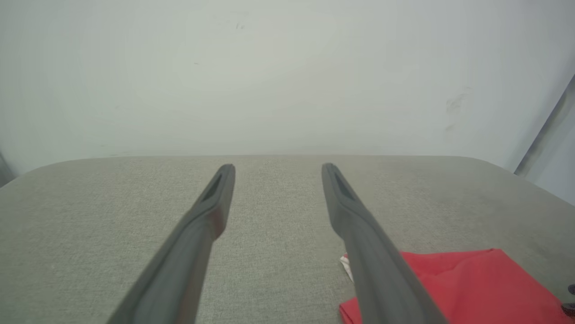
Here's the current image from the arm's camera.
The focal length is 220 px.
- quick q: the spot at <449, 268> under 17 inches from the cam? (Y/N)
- Y.
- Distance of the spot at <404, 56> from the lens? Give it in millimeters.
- It's roughly 646 millimeters from the lens.
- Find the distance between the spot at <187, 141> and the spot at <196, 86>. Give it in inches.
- Best guess: 6.2 inches.
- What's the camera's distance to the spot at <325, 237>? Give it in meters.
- 0.277 meters, roughly.
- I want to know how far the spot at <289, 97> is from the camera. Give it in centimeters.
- About 63.2 centimeters.
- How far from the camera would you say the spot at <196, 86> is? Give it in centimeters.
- It's about 57.2 centimeters away.
